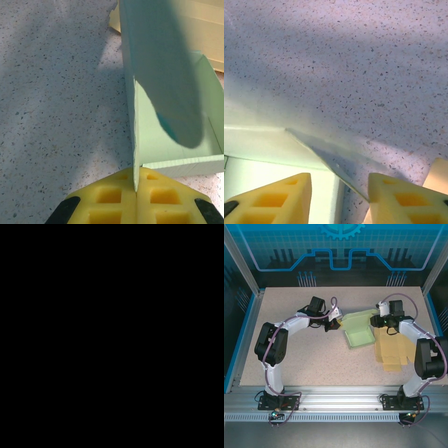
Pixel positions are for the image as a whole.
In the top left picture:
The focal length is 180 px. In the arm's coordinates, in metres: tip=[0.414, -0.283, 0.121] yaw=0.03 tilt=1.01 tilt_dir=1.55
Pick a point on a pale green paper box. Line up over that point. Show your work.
Pale green paper box: at (214, 140)
Spot straight below the gripper: (128, 198)
Error right in the image ≈ 0.097 m
Error up in the image ≈ 0.062 m
Image right, in the arm's axes = (cos(yaw), sin(yaw)) = (cos(0.03), sin(0.03)) = (1.000, 0.030)
Image up, in the arm's axes = (-sin(yaw), cos(yaw)) = (-0.030, 1.000)
Move = error right · image right + error up · image up = 0.097 · (1.000, 0.030) + 0.062 · (-0.030, 1.000) = (0.095, 0.065) m
Goal = tip + move = (0.414, -0.283) + (0.095, 0.065) = (0.509, -0.218) m
Distance to move = √(0.095² + 0.065²) = 0.115 m
Lined up before moving (within 0.02 m)? 0.115 ≥ 0.02, so no
